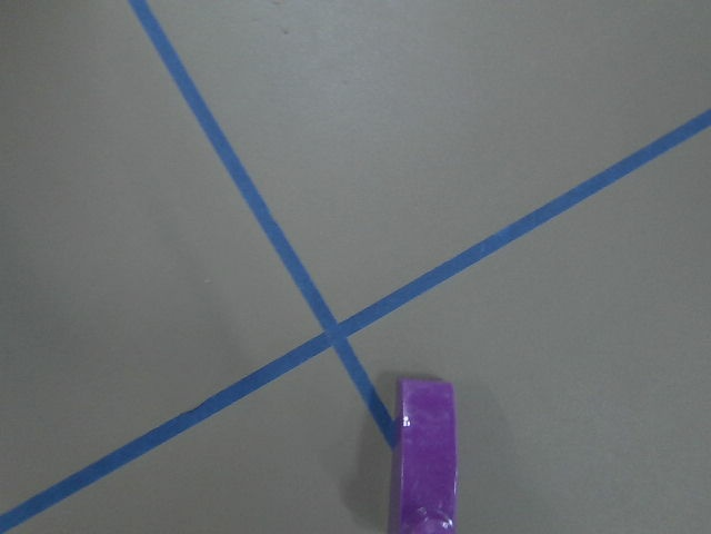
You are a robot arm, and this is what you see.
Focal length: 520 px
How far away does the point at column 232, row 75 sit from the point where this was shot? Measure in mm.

Looks like 335 millimetres.

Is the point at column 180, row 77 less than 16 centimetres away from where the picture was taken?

Nope

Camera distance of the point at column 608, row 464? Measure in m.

0.32 metres.

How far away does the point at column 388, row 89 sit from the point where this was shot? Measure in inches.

Estimated at 13 inches.

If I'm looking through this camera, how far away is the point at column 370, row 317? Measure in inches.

Approximately 13 inches.

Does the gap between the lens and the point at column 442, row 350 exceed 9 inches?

Yep

